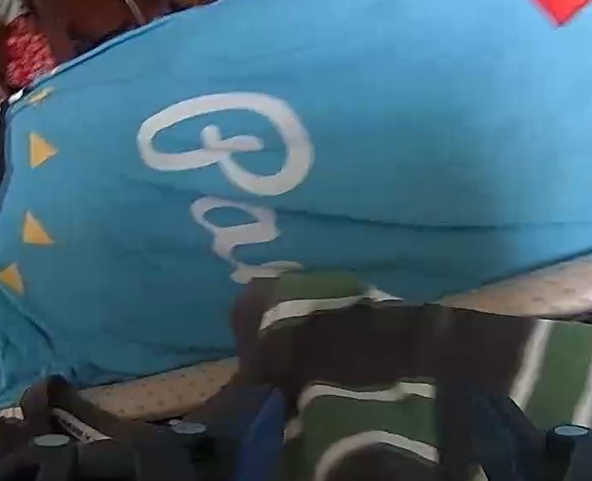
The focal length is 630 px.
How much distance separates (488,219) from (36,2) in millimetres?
1565

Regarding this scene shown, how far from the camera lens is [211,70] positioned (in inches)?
11.76

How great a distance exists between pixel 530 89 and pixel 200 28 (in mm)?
164

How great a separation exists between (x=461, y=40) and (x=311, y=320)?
141 millimetres

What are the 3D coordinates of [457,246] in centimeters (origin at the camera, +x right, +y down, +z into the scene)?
(7.6, 0.3, 29.0)

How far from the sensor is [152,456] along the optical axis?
0.086 metres

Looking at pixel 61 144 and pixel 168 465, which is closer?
pixel 168 465

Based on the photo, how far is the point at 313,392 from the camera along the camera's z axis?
244 millimetres

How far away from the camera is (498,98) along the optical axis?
10.55 inches

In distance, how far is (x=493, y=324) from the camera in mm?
258

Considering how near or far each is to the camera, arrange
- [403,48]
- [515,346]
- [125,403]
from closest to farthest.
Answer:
1. [515,346]
2. [403,48]
3. [125,403]

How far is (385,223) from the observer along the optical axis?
296 mm

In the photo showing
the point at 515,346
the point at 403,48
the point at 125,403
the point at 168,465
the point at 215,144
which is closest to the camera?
the point at 168,465

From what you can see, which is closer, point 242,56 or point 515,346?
point 515,346

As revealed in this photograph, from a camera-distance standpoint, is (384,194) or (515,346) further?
(384,194)

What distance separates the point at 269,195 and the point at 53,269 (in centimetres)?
14.1

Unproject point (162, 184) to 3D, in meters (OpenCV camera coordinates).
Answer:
(-0.068, -0.029, 0.315)

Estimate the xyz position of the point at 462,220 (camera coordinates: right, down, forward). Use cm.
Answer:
(7.7, -1.0, 28.5)

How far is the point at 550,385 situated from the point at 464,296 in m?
0.073

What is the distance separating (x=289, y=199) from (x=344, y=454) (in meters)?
0.130

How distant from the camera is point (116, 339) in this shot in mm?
349

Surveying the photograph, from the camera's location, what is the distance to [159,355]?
1.134 feet

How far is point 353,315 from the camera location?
10.21 inches
